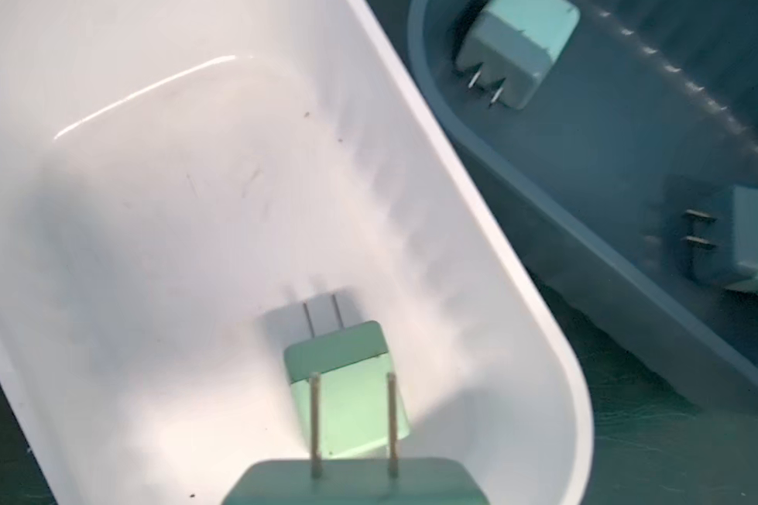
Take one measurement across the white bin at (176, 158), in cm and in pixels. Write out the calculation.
Real size ≈ 15.7 cm
Edges: (9, 400), (467, 177)
Size in pixels = √((467 - 9)² + (400 - 177)²) = 509 px
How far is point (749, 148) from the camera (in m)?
0.271
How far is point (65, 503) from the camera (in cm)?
15.1
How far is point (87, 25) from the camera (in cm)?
19.6
